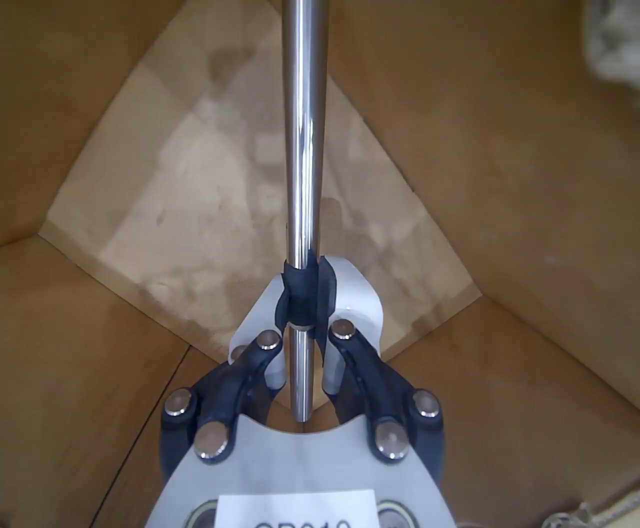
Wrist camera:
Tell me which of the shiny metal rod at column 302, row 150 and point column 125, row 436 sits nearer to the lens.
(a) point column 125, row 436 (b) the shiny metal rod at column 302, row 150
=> b
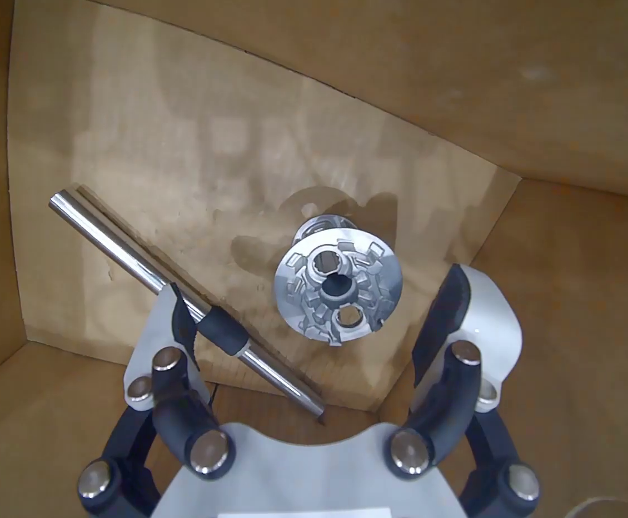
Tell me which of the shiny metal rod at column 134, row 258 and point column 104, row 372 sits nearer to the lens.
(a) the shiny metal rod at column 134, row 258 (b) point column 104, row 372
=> a
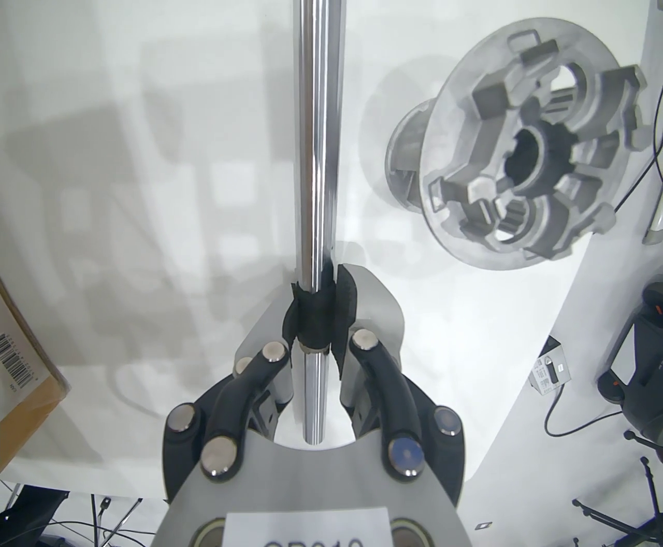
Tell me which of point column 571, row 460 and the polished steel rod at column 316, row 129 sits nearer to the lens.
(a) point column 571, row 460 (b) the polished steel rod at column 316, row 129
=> b
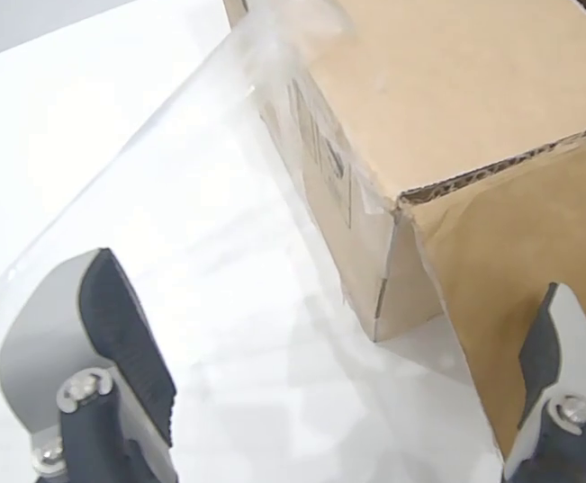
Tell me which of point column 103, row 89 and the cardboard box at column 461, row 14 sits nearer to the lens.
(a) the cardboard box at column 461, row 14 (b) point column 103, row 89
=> a
